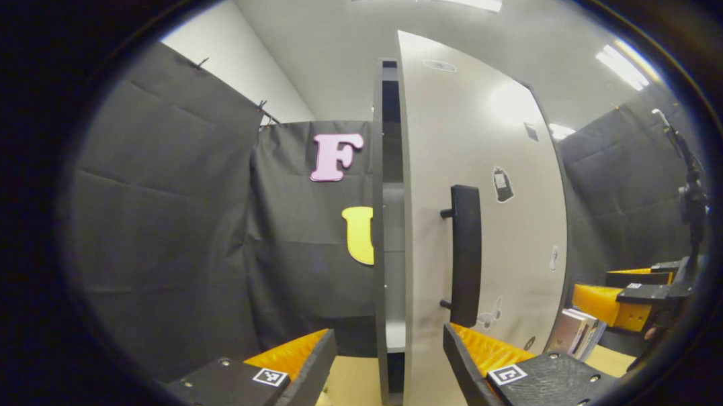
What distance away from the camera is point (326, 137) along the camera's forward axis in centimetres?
116.7

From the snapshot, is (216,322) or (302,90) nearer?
(216,322)

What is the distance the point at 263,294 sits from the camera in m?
0.817

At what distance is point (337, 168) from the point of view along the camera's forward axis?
1106 millimetres

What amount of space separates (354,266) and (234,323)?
644 mm

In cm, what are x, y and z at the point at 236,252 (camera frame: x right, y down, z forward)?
(-58.0, 24.3, 84.1)

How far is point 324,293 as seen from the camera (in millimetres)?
827

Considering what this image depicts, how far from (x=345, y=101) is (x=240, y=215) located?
7.115 ft

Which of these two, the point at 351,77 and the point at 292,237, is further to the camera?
the point at 351,77

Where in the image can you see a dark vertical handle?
[465, 254]

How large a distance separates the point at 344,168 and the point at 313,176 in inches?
6.46

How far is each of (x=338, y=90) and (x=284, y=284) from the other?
2.371 m

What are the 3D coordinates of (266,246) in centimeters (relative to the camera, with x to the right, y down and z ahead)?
(-44.0, 21.8, 90.0)

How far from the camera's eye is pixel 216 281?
701 mm

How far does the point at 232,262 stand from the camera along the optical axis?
0.805m

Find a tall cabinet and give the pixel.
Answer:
(387,241)

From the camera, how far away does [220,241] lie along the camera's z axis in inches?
30.89

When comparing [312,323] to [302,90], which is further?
[302,90]

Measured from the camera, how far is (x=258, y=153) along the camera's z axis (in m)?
1.101
